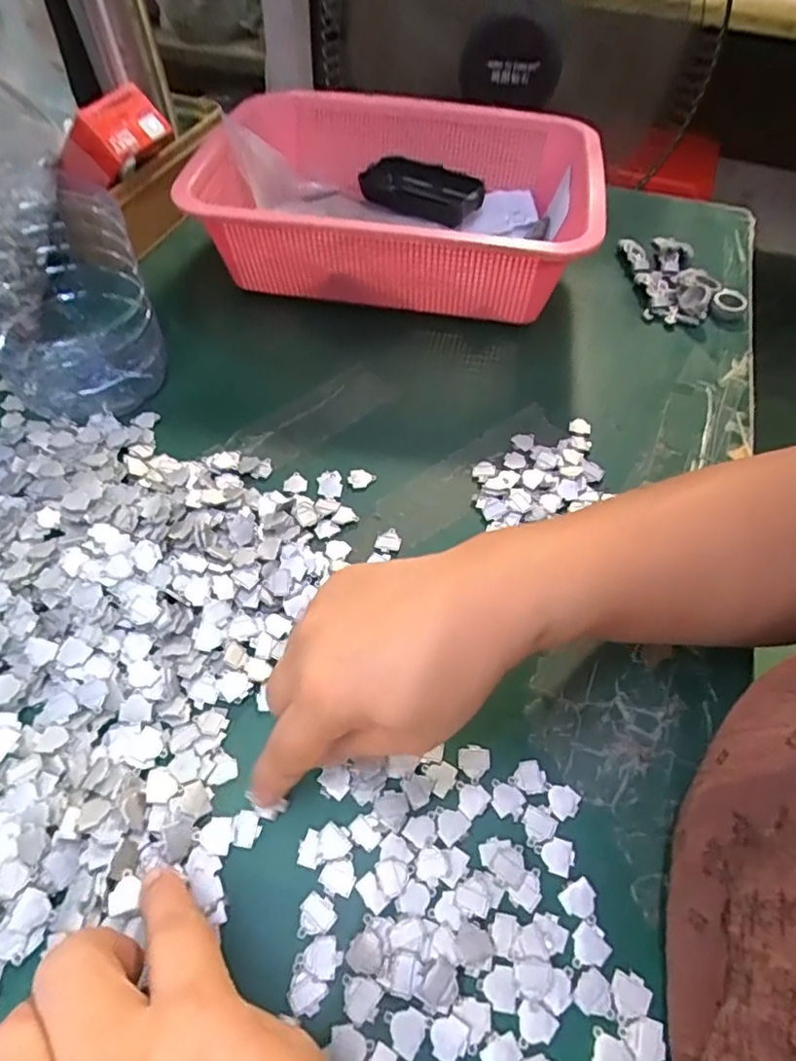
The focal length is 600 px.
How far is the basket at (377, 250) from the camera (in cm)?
48.4
